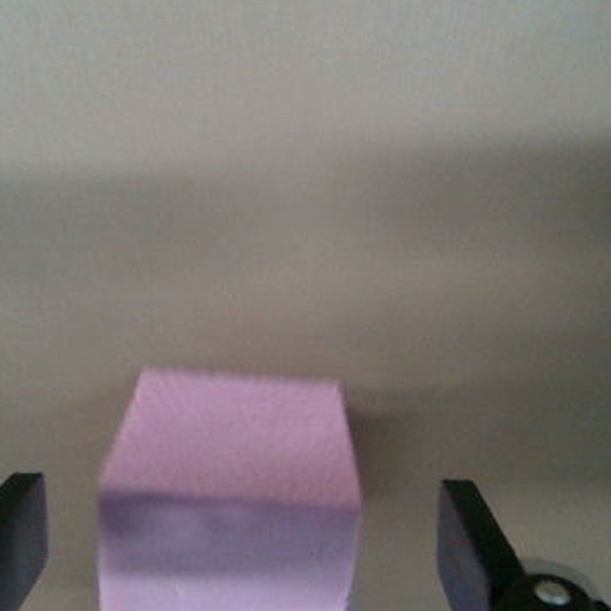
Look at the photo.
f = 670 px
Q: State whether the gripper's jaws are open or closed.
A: Open, with a gap between them.
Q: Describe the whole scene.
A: A pink or light purple block sits on a plain beige-grey surface, near the bottom of the view. Dark gripper jaws show at the left and right edges, with the block between them. The background is blurry, with soft bands of shadow.
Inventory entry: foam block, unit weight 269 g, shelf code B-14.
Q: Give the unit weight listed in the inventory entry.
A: The listed unit weight is 269 g.
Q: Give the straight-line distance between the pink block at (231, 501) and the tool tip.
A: approx 1.0 inches
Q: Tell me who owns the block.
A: Can't tell from the photo.
